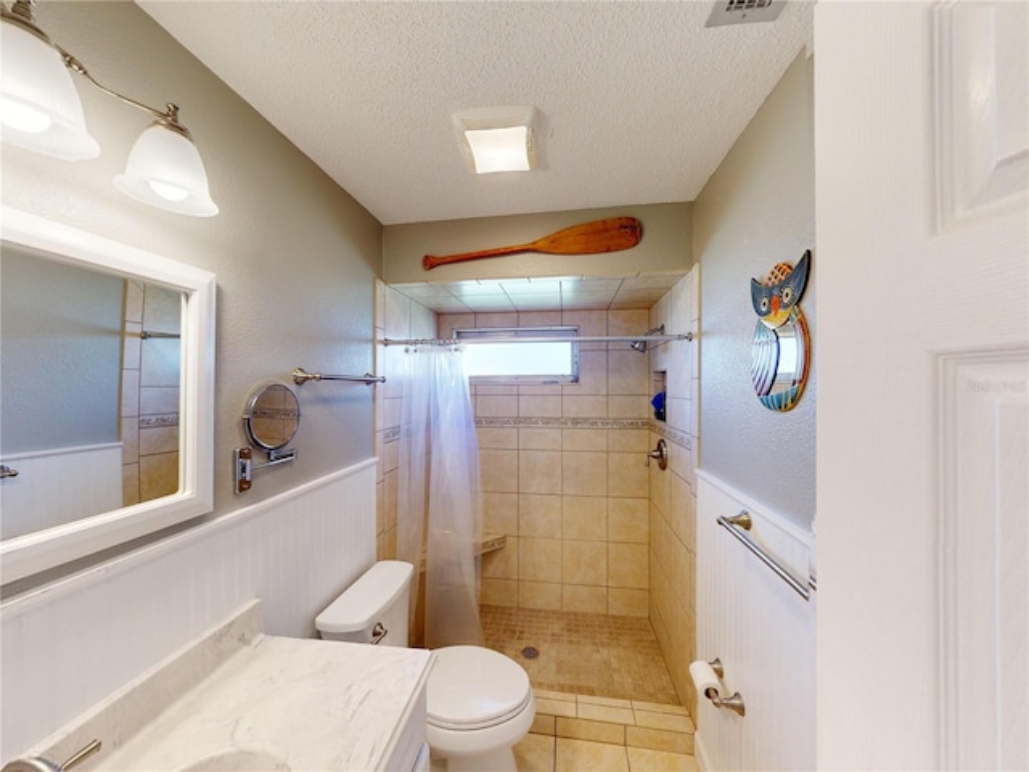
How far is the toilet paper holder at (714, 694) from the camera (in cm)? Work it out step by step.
Endpoints: (709, 661), (742, 716)
Real size: about 19.5 cm
Size in pixels = sqrt((742 - 709)^2 + (716 - 661)^2) = 64 px
Focal length: about 360 px
Depth = focal length * real size / size in pixels = 360 * 19.5 / 64 = 109.7 cm
